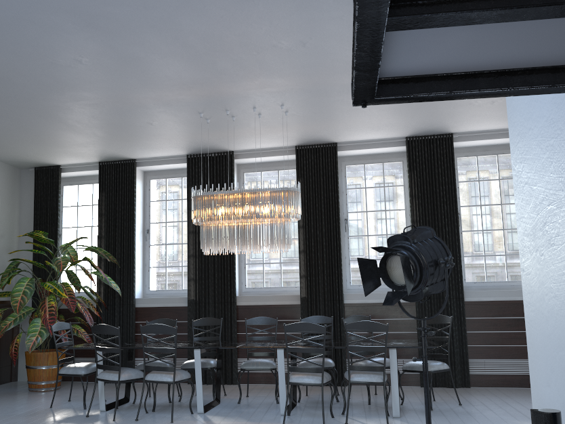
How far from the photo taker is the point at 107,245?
8950mm

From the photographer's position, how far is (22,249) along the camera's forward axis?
9333mm

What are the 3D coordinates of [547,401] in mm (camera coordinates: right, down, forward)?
(1359, 975, 3144)

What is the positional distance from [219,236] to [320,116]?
186 centimetres

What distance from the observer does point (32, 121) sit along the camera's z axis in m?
6.99

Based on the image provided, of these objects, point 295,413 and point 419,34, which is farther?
point 295,413

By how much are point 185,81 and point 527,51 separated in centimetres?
431

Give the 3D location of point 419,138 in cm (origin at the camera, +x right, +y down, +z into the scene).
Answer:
(185, -100, 819)

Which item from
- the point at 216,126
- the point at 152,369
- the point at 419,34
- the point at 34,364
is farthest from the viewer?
the point at 34,364

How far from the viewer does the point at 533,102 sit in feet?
10.3

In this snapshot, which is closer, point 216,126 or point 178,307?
point 216,126

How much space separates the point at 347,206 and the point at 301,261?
3.56 ft

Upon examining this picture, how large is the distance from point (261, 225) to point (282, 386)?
180cm

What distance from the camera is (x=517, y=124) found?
11.3ft

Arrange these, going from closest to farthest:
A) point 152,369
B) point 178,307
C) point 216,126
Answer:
point 152,369
point 216,126
point 178,307

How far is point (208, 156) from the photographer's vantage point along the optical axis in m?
8.79

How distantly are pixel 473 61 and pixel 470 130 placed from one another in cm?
624

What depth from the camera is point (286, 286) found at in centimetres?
874

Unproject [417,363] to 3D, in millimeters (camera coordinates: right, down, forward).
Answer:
(1442, 1619, 6496)

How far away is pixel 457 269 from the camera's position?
25.9 feet

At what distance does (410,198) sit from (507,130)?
60.4 inches

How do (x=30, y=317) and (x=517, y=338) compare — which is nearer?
(x=517, y=338)

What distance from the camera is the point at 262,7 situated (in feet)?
14.4
